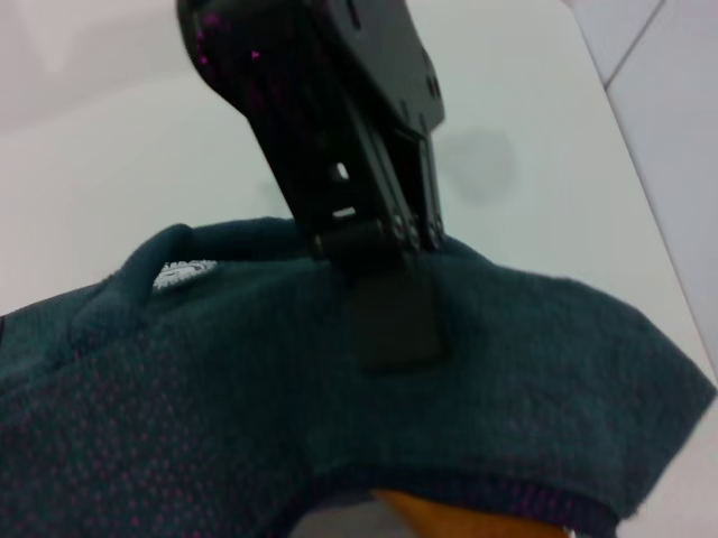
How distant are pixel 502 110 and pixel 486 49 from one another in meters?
0.07

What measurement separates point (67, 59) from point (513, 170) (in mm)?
325

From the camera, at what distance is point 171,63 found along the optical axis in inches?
19.68

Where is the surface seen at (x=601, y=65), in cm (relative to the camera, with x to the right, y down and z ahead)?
(17.5, -15.3, 50.9)

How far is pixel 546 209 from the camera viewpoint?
48.8 cm

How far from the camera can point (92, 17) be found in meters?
0.50

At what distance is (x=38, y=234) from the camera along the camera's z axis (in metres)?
0.41

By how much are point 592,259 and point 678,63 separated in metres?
0.14

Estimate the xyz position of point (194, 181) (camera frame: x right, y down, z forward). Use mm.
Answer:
(-112, -59, 445)

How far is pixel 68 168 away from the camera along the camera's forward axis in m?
0.43

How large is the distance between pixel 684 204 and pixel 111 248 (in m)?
0.36

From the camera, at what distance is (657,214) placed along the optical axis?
46.4 cm

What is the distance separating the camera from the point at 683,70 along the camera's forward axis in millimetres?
422

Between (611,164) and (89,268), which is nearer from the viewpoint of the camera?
(89,268)

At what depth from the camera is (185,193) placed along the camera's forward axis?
43.9 cm

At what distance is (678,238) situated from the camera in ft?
1.46

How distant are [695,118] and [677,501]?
22.9 cm

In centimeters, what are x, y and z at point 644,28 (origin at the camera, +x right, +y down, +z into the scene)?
(18.4, -16.1, 45.4)

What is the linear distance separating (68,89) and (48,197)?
0.303 feet

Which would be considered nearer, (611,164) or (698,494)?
(698,494)
